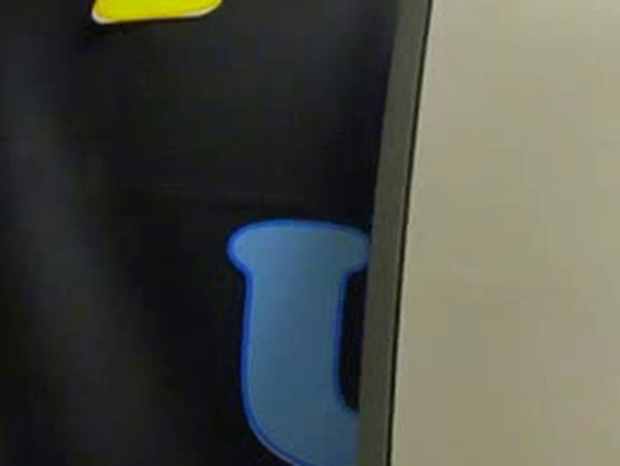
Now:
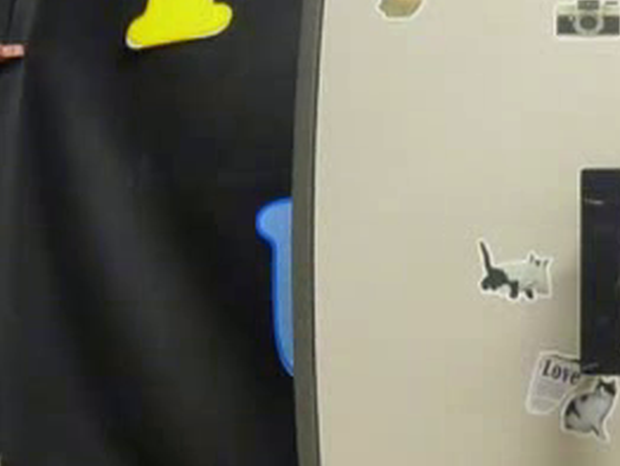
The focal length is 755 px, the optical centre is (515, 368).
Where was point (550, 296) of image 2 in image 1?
out of view
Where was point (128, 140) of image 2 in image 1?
[78, 134]
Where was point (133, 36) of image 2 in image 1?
[101, 9]
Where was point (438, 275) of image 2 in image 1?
[591, 337]
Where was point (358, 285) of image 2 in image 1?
[469, 342]
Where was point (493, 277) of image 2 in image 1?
out of view
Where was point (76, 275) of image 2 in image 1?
out of view
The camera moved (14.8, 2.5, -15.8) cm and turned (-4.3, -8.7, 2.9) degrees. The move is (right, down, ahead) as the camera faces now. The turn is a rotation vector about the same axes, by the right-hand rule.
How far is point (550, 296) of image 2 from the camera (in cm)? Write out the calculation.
Same point in image 1: out of view, so can't triangulate
Depth: about 51.2 cm
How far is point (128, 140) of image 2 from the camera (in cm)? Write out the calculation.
Same point in image 1: (78, 134)
Lens distortion: too large to triangulate
Depth: about 96.3 cm
